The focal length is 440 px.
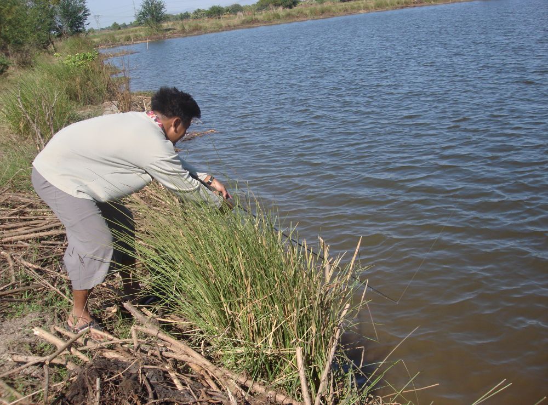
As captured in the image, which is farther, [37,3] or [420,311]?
[37,3]

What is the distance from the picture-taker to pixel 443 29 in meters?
21.8

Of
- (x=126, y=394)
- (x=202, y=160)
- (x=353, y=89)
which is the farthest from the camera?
(x=353, y=89)

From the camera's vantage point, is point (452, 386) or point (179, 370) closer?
point (179, 370)

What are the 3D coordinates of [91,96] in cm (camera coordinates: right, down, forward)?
(-487, -282, 1182)

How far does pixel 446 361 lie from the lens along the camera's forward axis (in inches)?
145

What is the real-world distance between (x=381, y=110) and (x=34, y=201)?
26.6 ft

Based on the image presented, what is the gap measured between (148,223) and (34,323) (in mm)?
1103

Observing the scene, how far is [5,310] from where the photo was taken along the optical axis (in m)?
3.28

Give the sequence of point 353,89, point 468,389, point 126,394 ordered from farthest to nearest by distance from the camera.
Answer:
point 353,89 → point 468,389 → point 126,394

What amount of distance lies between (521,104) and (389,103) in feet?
9.51

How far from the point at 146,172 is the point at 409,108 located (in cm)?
861

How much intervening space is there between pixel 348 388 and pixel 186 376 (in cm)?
94

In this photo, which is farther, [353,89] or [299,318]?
[353,89]

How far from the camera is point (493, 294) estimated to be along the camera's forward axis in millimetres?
4359

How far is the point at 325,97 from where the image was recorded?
12602 mm

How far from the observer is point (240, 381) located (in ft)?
8.34

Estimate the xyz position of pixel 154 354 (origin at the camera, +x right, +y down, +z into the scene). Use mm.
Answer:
(-716, 912, 2666)

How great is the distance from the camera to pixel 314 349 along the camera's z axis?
2.62 metres

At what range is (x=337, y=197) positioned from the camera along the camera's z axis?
6.62m

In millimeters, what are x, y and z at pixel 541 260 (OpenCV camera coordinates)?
(2855, 614, 4734)

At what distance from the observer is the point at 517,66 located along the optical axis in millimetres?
12273

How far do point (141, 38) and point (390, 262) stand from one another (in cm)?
4982
